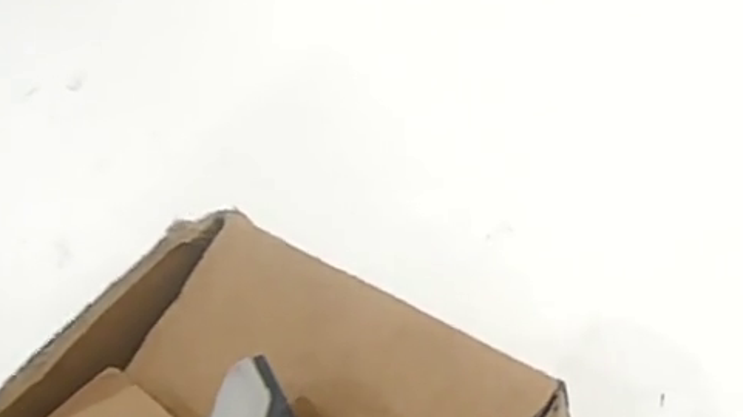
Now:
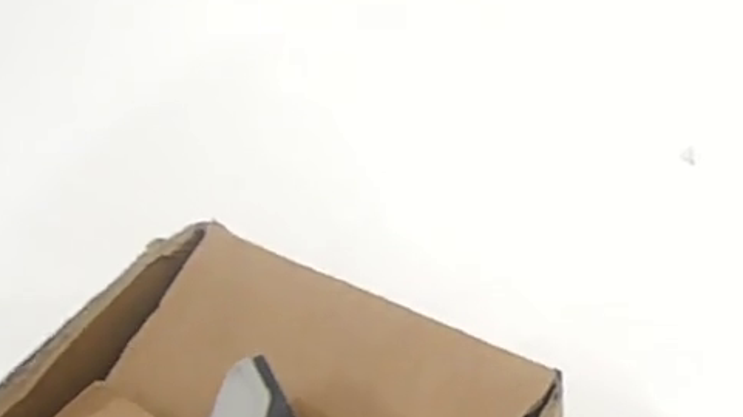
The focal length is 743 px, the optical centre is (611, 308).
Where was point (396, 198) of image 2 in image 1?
[548, 129]
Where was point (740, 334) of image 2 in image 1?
out of view
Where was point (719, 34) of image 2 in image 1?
out of view
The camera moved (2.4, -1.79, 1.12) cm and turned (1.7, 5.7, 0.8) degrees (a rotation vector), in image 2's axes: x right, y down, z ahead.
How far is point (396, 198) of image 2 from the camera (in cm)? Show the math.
In image 1: (548, 129)
Lens distortion: small
Without the rotation = (548, 129) rotated by (-1.7, -5.7, -0.8) degrees = (471, 151)
Disparity in x = 471 − 396 = 75 px
Pixels from centre = 471 − 611 = -140 px
Depth = (focal length × move right − pixels from centre × move ahead) ÷ disparity = (743 × 2.4 − (-140) × 1.12) ÷ 75 = (1783.2 − (-156.8)) ÷ 75 = 1940 ÷ 75 = 25.9 cm
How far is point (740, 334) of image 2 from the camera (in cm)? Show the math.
In image 1: out of view, so can't triangulate
Depth ≈ 24.1 cm
